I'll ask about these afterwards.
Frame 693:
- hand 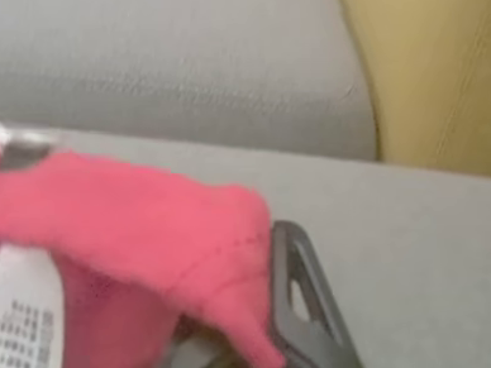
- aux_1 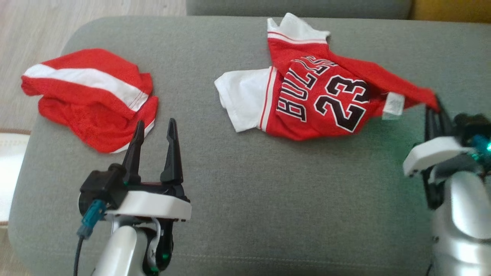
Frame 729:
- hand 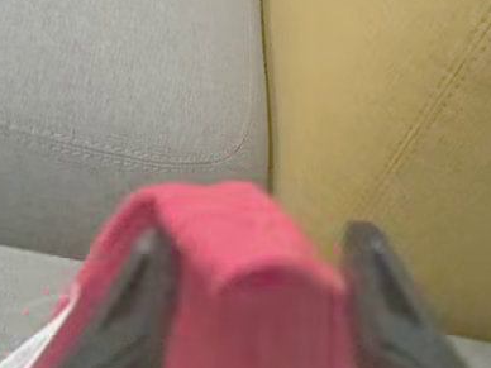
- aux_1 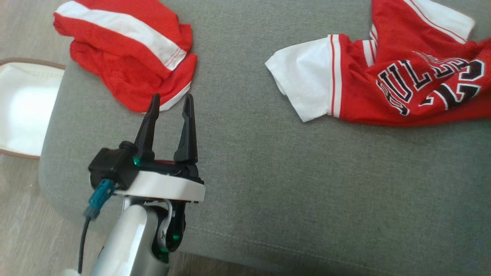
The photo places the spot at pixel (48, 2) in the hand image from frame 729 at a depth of 459 millimeters.
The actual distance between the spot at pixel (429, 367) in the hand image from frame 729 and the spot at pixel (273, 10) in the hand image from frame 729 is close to 597 millimeters.
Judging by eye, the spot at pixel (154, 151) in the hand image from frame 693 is 384 millimeters from the camera.
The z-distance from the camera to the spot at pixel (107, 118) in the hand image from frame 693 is 536 millimeters.
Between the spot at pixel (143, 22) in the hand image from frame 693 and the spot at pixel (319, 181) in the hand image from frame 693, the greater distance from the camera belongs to the spot at pixel (143, 22) in the hand image from frame 693.
